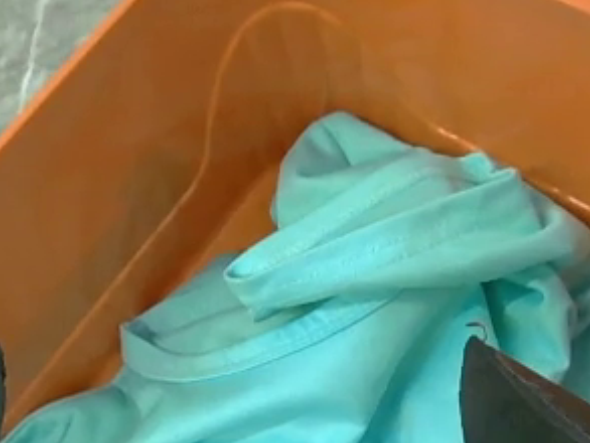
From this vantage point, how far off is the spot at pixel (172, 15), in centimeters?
30 centimeters.
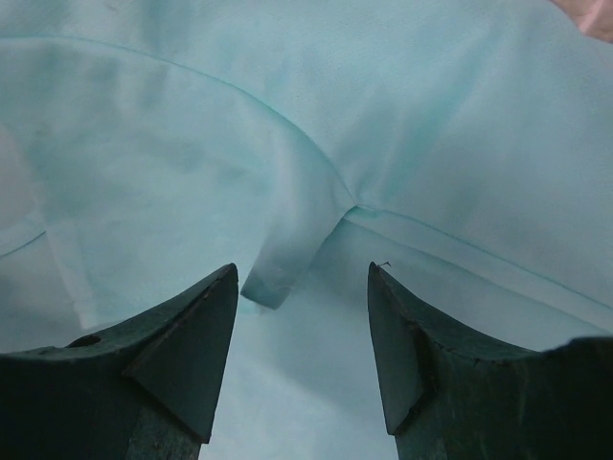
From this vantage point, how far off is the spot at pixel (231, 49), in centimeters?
16 centimeters.
